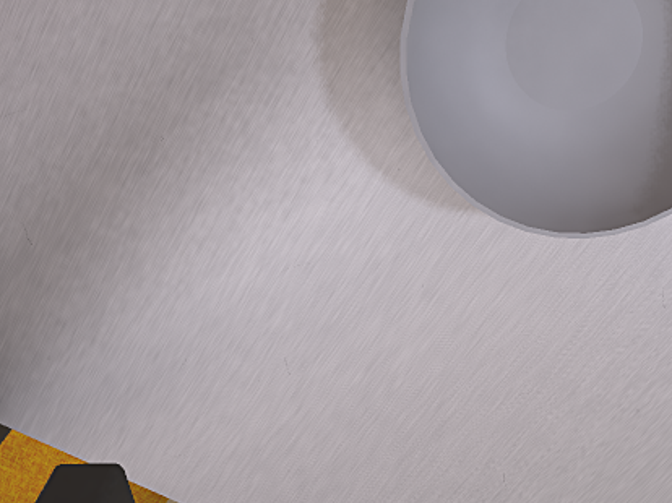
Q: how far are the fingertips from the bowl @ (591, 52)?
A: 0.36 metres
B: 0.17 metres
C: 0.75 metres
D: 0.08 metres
A: 0.36 metres
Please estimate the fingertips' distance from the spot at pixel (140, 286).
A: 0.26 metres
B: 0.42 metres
B: 0.42 metres
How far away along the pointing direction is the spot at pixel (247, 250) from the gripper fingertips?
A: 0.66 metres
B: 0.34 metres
B: 0.34 metres
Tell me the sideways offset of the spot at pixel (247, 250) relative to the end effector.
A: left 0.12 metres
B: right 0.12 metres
A: left 0.12 metres
